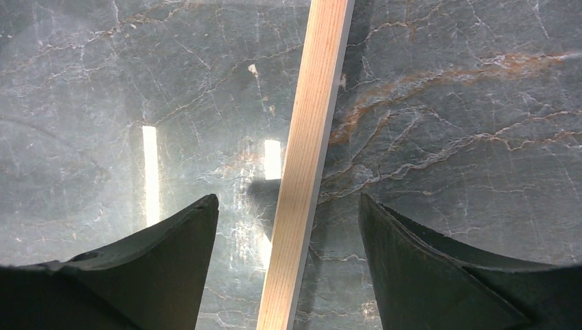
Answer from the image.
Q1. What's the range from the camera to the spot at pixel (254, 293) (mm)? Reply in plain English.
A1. The depth of the spot at pixel (254, 293) is 177 mm.

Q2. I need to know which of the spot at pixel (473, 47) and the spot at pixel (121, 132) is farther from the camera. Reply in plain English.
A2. Looking at the spot at pixel (473, 47) and the spot at pixel (121, 132), the one further back is the spot at pixel (121, 132).

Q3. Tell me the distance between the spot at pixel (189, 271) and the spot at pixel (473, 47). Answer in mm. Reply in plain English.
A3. distance from the spot at pixel (189, 271) to the spot at pixel (473, 47) is roughly 152 mm

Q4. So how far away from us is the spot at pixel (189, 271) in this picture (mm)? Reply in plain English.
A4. From where the picture was taken, the spot at pixel (189, 271) is about 107 mm away.

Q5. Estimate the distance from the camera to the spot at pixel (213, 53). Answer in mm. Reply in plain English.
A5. The depth of the spot at pixel (213, 53) is 169 mm.

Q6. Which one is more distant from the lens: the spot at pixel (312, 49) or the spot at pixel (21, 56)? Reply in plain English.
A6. Of the spot at pixel (312, 49) and the spot at pixel (21, 56), the one with the larger depth is the spot at pixel (21, 56).

